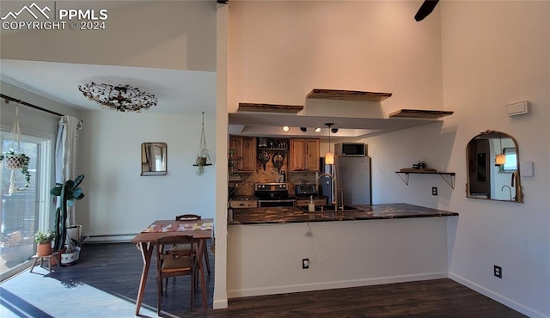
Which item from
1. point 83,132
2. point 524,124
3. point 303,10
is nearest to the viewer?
point 524,124

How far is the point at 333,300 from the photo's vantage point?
2852mm

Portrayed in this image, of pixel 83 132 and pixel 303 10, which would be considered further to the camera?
pixel 83 132

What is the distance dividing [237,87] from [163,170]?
292cm

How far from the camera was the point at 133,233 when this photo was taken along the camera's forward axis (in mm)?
5047

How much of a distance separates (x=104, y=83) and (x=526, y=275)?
16.9 feet

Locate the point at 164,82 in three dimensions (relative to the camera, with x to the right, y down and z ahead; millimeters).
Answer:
(-1444, -995, 3447)

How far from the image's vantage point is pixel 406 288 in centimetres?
313

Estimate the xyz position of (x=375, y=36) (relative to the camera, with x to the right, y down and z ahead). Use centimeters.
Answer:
(128, -157, 338)

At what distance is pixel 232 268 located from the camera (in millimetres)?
2914

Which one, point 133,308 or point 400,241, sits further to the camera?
point 400,241

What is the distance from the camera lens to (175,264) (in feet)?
9.09

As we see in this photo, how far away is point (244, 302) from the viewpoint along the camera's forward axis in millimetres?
2809

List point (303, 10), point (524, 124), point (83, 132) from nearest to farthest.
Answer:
point (524, 124), point (303, 10), point (83, 132)

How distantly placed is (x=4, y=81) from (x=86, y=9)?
58.8 inches

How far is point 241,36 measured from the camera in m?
3.08

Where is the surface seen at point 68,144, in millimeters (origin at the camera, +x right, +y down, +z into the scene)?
(-3400, -233, 4336)

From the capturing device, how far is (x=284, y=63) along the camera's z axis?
3.17 m

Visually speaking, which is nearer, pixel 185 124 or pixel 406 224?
pixel 406 224

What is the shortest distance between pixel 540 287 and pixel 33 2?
5.72 metres

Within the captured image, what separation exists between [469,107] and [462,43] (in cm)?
82

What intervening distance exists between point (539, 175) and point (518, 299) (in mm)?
1253

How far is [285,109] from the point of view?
3.00m
